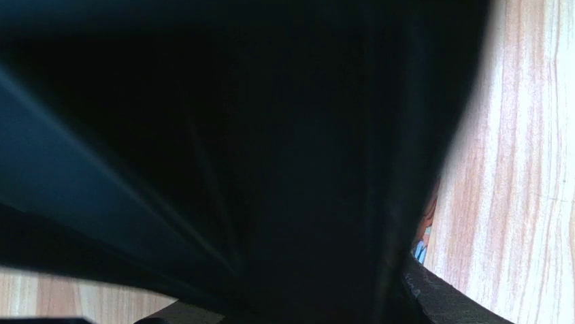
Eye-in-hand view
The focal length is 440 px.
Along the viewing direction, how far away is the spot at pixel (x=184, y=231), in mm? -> 62
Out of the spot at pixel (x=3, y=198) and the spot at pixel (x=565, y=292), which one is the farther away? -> spot at pixel (x=565, y=292)
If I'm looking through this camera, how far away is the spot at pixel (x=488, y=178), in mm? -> 148
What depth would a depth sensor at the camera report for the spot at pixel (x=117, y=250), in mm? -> 62
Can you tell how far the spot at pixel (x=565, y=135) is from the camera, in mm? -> 146
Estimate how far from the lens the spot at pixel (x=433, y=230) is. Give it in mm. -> 149
